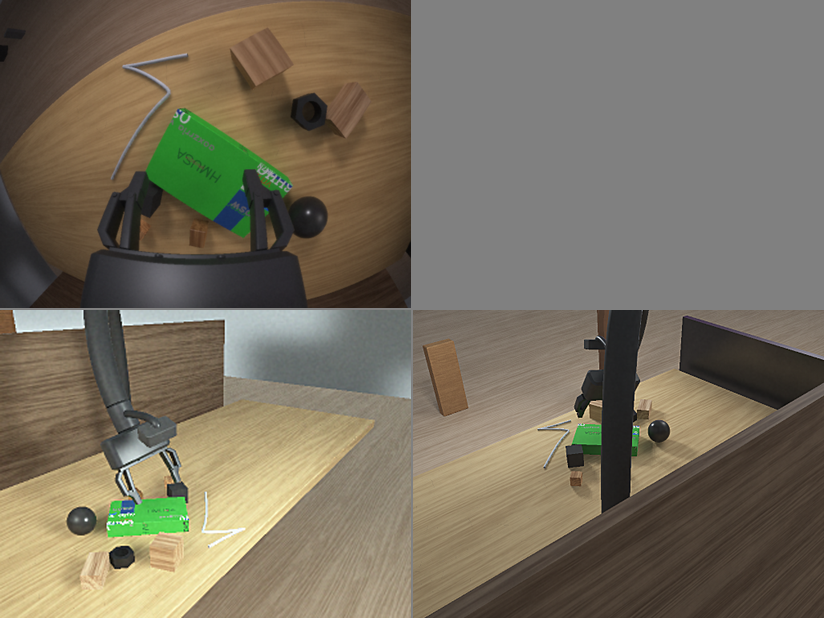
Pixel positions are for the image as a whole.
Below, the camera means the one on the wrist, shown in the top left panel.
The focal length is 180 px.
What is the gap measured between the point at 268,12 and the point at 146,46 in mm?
166

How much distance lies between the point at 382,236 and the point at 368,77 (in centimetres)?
32.2

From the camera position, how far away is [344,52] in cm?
15.3

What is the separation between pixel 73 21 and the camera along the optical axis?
778 mm

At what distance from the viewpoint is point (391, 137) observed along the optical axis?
0.536ft

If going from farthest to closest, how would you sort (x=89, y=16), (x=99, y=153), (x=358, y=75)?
1. (x=89, y=16)
2. (x=99, y=153)
3. (x=358, y=75)

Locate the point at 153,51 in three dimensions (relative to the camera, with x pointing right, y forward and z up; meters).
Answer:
(-0.069, 0.200, 0.136)

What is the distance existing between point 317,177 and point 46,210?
0.69 metres

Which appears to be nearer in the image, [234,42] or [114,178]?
[234,42]

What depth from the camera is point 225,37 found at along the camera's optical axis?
0.594 feet

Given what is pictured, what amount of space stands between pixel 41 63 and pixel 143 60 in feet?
5.51

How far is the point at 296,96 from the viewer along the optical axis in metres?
0.18

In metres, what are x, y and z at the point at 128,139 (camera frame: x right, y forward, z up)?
(-0.114, 0.242, 0.021)

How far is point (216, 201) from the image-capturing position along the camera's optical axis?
209mm

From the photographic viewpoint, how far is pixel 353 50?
0.15 meters

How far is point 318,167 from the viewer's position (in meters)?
0.20

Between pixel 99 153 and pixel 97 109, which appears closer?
pixel 97 109
